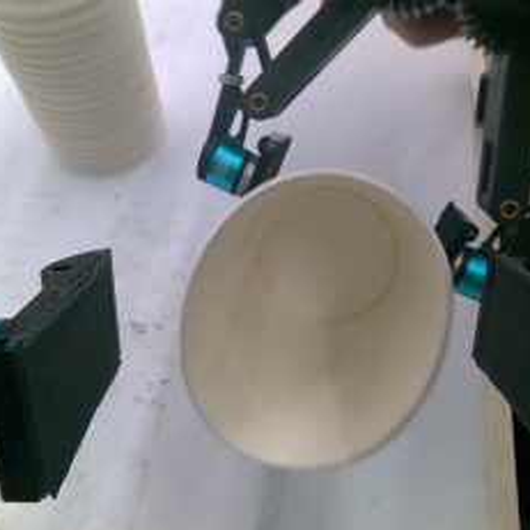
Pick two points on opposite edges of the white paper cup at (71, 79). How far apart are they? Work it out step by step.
Actual size: about 6.7 cm
Edges: (21, 91), (150, 62)
Size in pixels = sqrt((150 - 21)^2 + (91 - 62)^2) = 132 px
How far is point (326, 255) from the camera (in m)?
0.155
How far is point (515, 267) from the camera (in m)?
0.093
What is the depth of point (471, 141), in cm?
30.0
